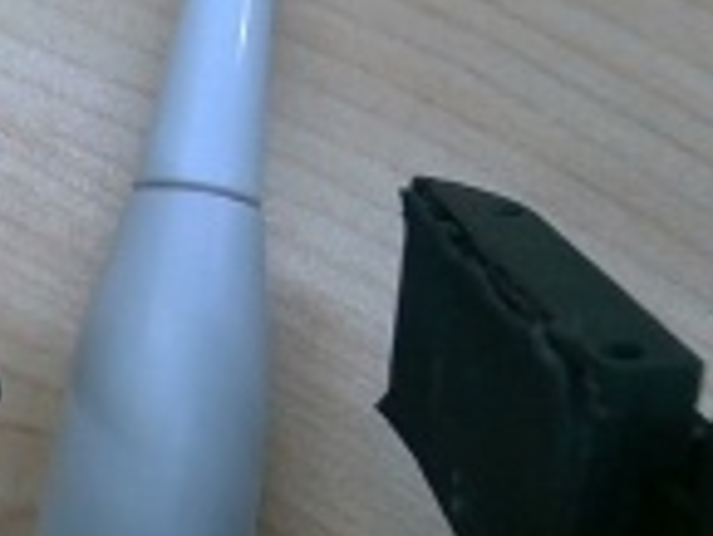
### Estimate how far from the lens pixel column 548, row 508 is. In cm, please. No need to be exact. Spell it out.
eight centimetres

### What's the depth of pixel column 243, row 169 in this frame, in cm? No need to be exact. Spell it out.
thirteen centimetres

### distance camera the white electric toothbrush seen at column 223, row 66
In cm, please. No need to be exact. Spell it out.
thirteen centimetres

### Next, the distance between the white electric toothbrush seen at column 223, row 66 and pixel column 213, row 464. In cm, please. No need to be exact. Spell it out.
five centimetres

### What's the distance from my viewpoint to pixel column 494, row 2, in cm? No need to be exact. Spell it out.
fifteen centimetres

